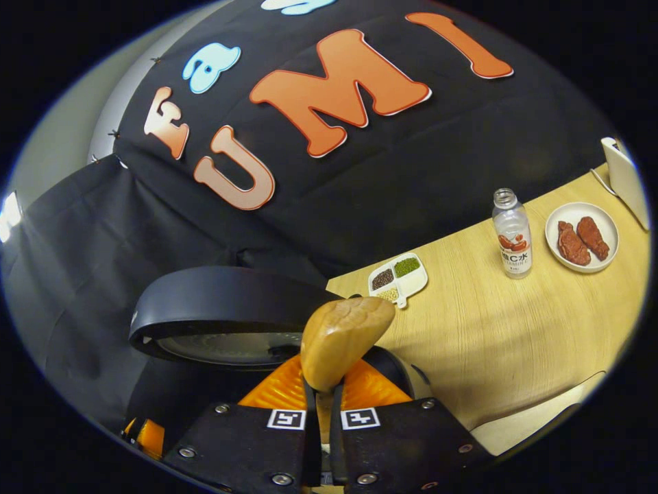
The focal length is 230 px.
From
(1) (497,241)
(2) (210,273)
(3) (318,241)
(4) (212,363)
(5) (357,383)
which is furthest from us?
(3) (318,241)

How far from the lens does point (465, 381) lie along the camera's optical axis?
9.35 inches

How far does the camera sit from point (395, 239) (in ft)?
2.229

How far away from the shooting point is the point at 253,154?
57.6 centimetres

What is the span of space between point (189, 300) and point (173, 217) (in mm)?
880

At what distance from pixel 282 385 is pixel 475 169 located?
0.613 metres

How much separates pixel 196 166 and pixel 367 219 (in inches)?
25.44

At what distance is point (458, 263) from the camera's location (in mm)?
466

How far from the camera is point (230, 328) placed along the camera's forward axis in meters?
0.103

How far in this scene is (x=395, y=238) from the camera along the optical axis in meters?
0.675

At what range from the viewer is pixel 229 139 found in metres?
0.550

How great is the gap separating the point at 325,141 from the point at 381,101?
0.617 feet

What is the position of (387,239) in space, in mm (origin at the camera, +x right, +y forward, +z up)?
(187, 688, 26)

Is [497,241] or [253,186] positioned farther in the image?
[253,186]

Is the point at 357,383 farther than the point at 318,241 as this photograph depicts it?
No

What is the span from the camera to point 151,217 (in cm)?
67.3

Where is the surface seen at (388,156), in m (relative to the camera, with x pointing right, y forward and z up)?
(0.150, 0.498, 0.256)

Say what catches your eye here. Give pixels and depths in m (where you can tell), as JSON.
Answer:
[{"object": "cooker lid", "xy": [223, 309], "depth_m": 0.100}, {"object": "clear bottle", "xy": [512, 233]}, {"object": "table", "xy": [497, 343]}]
